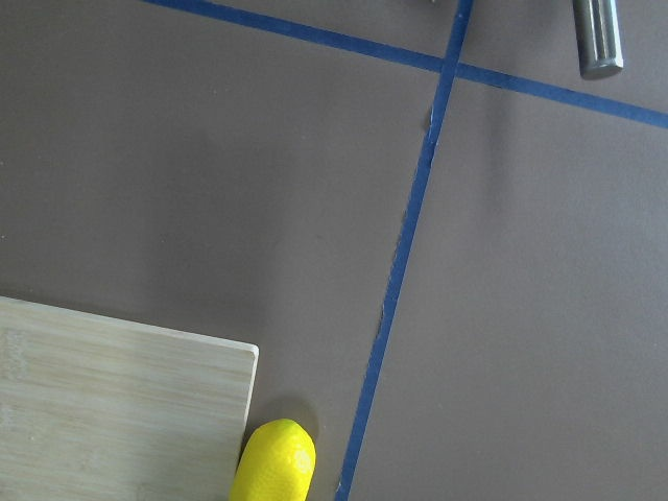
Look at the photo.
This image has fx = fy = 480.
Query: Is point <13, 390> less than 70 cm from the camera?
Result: Yes.
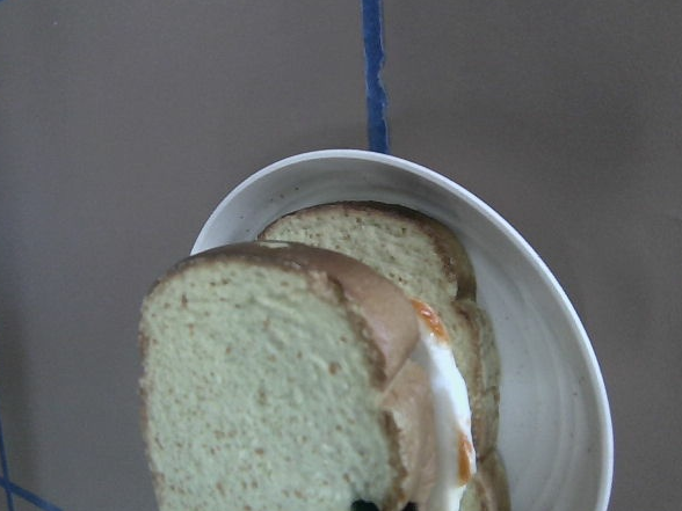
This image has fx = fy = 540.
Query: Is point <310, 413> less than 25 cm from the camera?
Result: Yes.
